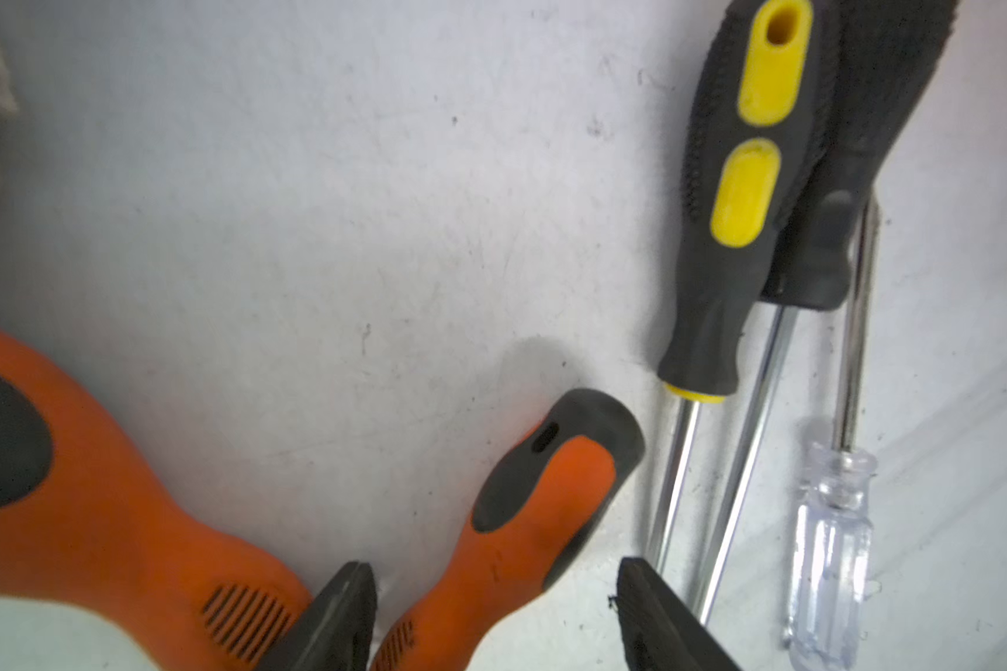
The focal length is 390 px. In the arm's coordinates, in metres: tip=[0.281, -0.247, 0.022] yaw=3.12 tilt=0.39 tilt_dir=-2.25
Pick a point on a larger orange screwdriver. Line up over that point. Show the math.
Larger orange screwdriver: at (55, 486)
Spot straight below the gripper: (481, 573)
Offset right in the image: about -0.071 m
Offset up in the image: about 0.035 m
Image right, in the arm's axes = (cos(yaw), sin(yaw)) = (cos(3.12), sin(3.12)) = (-1.000, 0.022)
Image up, in the arm's axes = (-sin(yaw), cos(yaw)) = (-0.022, -1.000)
Move = offset right * image right + offset up * image up = -0.071 * (-1.000, 0.022) + 0.035 * (-0.022, -1.000) = (0.070, -0.037) m
New position = tip + move = (0.281, -0.247) + (0.070, -0.037) = (0.351, -0.284) m
Distance to move = sqrt(0.070^2 + (-0.037)^2) = 0.079 m
Lined up before moving (within 0.02 m)? 0.079 >= 0.02, so no
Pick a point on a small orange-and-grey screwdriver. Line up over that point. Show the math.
Small orange-and-grey screwdriver: at (535, 504)
Spot straight below the gripper: (481, 573)
Offset right in the image: about 0.008 m
Offset up in the image: about 0.022 m
Image right, in the arm's axes = (cos(yaw), sin(yaw)) = (cos(3.12), sin(3.12)) = (-1.000, 0.022)
Image up, in the arm's axes = (-sin(yaw), cos(yaw)) = (-0.022, -1.000)
Move = offset right * image right + offset up * image up = 0.008 * (-1.000, 0.022) + 0.022 * (-0.022, -1.000) = (-0.008, -0.022) m
New position = tip + move = (0.281, -0.247) + (-0.008, -0.022) = (0.273, -0.269) m
Distance to move = sqrt((-0.008)^2 + (-0.022)^2) = 0.023 m
Lined up before moving (within 0.02 m)? 0.023 >= 0.02, so no
